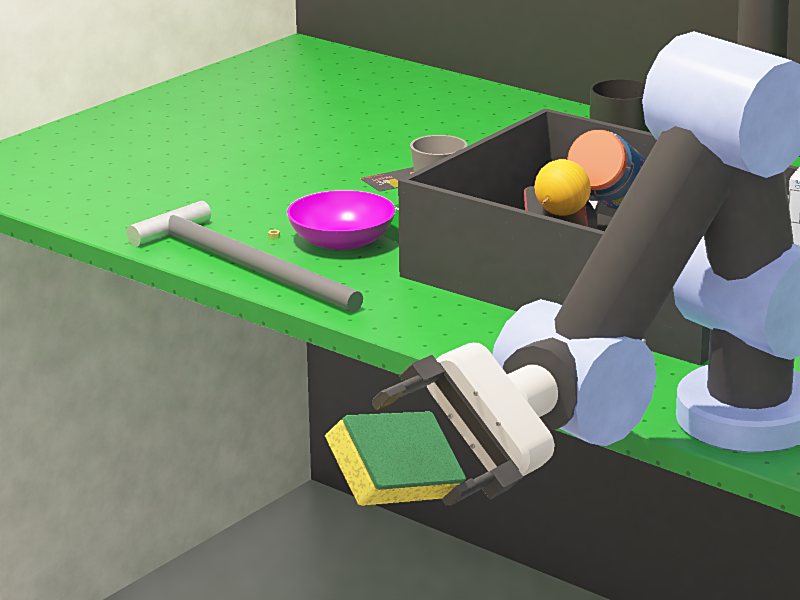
What distance is the spot at pixel column 219, row 573 from the camera at? Answer: 11.3ft
How far away from the viewer does the bowl near column 341, row 218 sit? Answer: 8.8ft
Say how far the bowl near column 341, row 218 is from the hammer near column 240, row 253. Answer: 0.6ft
The jar near column 607, row 165 to the sponge near column 394, row 457, how far? Answer: 2.6ft
Which would the camera see as farther away: the jar near column 607, row 165 or the sponge near column 394, row 457? Answer: The jar
The spot at pixel column 219, row 573 is how far from the spot at pixel column 447, row 525? Answer: 1.2ft
Compared with the spot at pixel column 572, row 445, is the spot at pixel column 572, row 117 closer to the camera? Answer: Yes
How far is the hammer near column 240, row 253 from me, looking through this camera? Answer: 8.4ft
